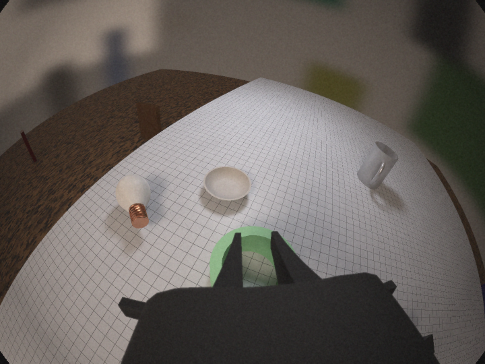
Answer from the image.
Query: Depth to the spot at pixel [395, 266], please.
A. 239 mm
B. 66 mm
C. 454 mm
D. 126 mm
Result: A
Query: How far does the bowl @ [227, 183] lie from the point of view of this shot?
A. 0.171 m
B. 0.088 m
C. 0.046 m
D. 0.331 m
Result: D
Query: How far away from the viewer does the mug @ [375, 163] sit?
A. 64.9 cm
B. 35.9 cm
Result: B
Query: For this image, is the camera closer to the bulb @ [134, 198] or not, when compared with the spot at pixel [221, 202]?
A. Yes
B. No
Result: A
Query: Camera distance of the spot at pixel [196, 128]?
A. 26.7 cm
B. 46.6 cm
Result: B
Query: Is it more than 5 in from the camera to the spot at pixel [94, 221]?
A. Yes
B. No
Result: A
